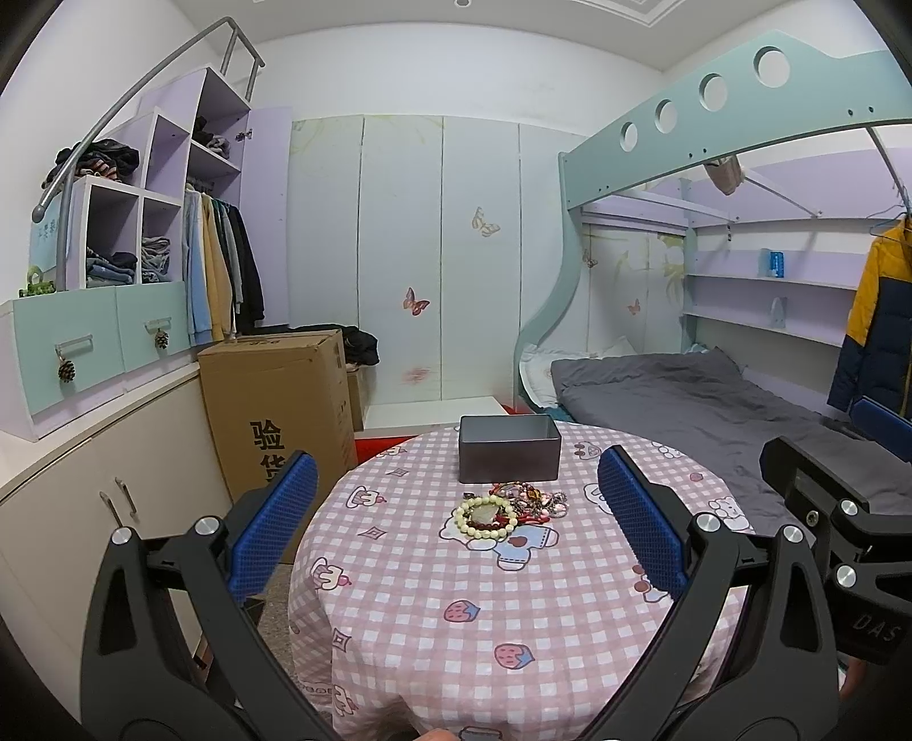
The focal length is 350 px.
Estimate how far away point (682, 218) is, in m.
1.739
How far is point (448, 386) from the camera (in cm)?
176.4
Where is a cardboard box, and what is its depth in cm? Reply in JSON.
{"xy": [273, 392], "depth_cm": 92.8}
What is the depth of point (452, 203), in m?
1.595
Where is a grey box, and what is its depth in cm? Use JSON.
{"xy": [501, 448], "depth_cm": 46.1}
